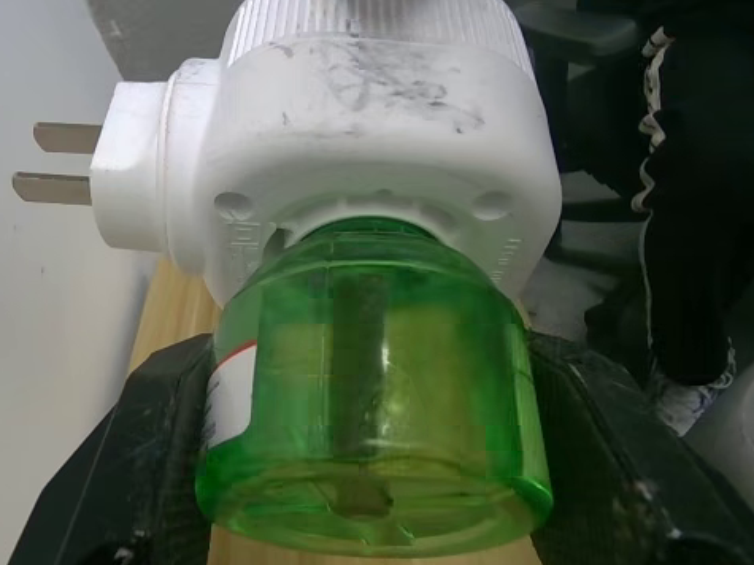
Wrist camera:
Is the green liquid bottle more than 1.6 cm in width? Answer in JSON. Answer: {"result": true}
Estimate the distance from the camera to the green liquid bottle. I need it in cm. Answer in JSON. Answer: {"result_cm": 6.2}
